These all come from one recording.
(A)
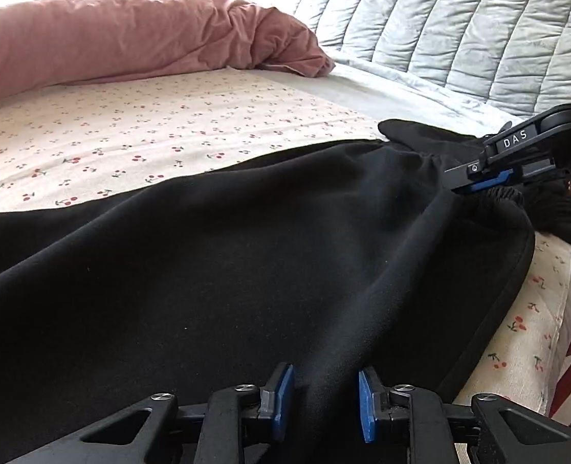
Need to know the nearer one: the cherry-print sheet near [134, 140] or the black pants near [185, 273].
black pants
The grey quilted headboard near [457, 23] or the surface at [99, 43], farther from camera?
grey quilted headboard near [457, 23]
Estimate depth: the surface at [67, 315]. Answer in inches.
5.8
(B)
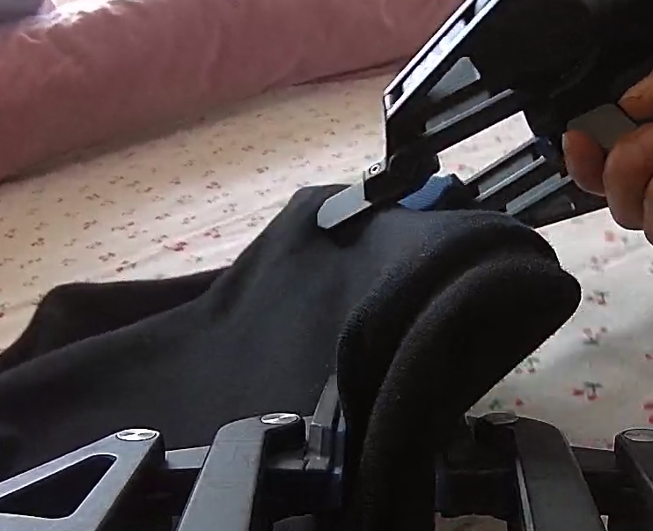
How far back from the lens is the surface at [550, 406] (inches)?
9.1
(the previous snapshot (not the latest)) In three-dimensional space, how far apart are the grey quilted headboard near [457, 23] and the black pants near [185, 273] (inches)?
45.5
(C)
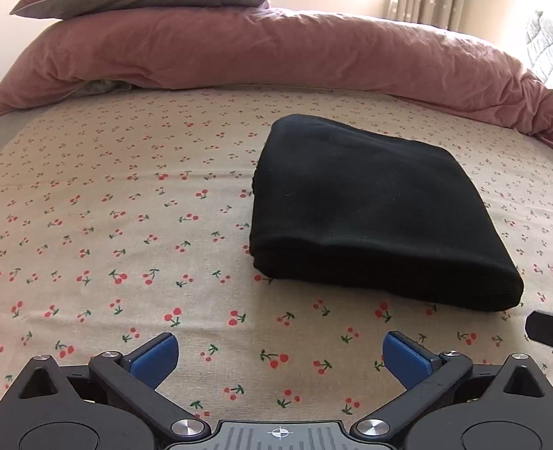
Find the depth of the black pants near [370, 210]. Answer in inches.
9.2
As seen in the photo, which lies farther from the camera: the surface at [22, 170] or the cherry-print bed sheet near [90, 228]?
surface at [22, 170]
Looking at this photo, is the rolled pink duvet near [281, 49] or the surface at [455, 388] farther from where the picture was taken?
rolled pink duvet near [281, 49]
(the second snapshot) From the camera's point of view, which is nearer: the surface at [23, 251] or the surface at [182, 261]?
surface at [182, 261]
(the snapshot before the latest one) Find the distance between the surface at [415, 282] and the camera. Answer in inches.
4.0
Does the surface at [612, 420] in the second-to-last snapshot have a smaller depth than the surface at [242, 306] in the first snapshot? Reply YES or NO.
NO
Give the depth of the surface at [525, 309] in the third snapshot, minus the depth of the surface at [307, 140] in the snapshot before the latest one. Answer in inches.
-15.0
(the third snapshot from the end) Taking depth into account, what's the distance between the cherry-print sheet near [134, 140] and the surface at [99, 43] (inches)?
14.3
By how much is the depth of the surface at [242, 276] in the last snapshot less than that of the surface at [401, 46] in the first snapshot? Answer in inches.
33.2
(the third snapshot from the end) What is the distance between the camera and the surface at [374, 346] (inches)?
6.0
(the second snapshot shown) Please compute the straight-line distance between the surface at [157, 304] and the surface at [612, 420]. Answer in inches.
8.3
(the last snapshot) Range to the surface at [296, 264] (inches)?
8.5
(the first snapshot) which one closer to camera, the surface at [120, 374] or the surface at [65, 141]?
surface at [120, 374]
